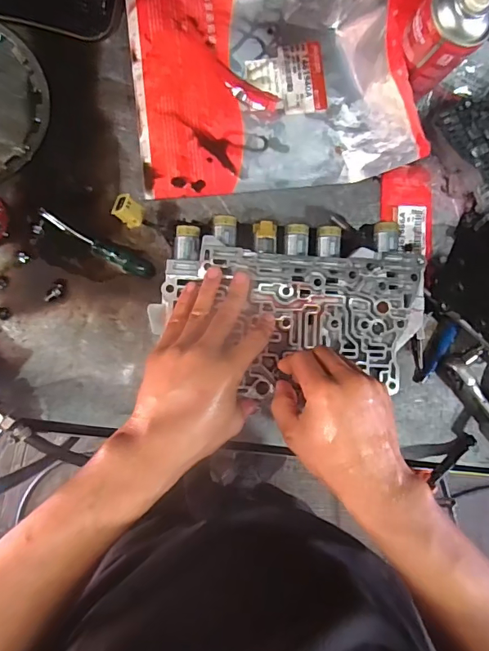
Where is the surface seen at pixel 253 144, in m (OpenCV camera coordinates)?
(0.010, -0.215, 0.548)

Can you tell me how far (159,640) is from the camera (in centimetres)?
26.2

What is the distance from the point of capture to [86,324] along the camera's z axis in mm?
516

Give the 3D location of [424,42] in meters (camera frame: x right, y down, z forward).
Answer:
(0.169, -0.266, 0.433)

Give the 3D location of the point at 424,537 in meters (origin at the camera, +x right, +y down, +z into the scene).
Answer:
(0.126, 0.148, 0.327)

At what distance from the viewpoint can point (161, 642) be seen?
0.261 meters

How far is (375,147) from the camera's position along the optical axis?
52.7cm

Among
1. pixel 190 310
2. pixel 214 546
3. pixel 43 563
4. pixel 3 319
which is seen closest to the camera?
pixel 43 563

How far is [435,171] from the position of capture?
563mm

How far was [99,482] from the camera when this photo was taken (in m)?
0.329

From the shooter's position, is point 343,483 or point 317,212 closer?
point 343,483

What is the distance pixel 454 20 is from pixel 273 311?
0.306m

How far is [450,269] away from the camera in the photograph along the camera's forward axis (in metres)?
0.553

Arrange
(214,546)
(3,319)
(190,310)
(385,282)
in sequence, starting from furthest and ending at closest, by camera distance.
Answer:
1. (3,319)
2. (385,282)
3. (190,310)
4. (214,546)

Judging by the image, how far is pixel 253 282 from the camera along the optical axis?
443 mm

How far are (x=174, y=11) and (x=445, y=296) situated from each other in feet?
1.511

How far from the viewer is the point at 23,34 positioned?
0.531 metres

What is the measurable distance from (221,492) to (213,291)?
0.235 metres

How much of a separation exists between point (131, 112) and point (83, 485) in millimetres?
423

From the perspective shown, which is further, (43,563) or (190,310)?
(190,310)

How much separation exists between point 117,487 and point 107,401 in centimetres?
19.3

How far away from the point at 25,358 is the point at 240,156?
0.335 meters

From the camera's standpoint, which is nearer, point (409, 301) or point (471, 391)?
point (409, 301)
